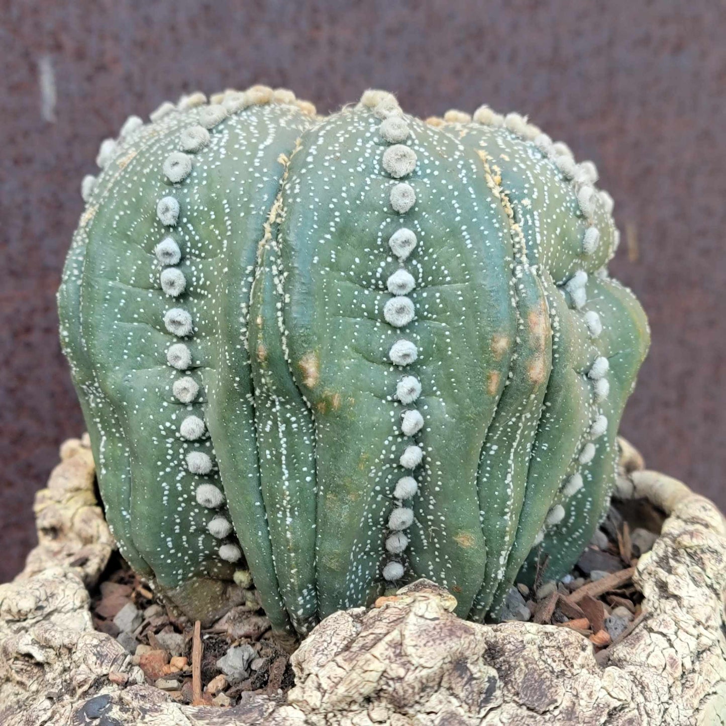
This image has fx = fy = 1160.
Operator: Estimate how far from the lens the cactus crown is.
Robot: 23.6cm.
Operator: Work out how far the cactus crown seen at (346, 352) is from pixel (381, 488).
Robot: 3.1cm.
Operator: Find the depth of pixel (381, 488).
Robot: 24.5cm.
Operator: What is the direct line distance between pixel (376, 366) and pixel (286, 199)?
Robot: 3.9cm.
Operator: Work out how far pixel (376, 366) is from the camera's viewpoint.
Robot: 23.9cm.
